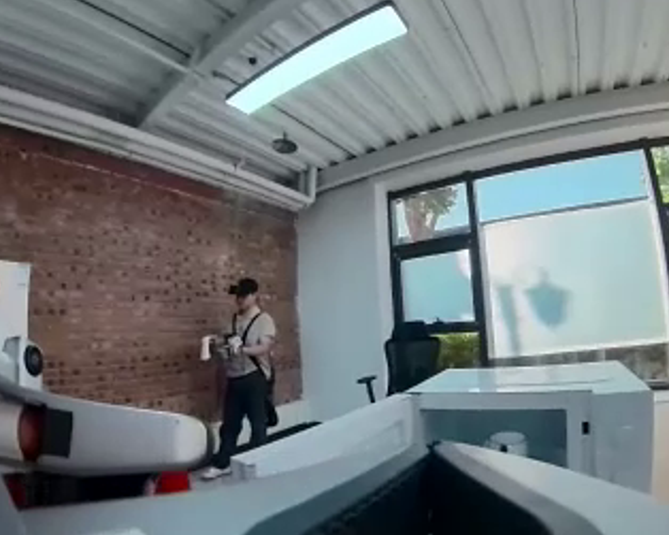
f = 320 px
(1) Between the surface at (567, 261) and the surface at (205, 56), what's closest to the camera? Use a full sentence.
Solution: Of the surface at (567, 261) and the surface at (205, 56), the lower depth value goes to the surface at (205, 56).
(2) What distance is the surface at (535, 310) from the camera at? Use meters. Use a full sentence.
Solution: From the lens, the surface at (535, 310) is about 2.45 m away.
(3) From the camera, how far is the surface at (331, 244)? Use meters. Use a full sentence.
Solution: The estimated depth of the surface at (331, 244) from the camera is 3.75 m.
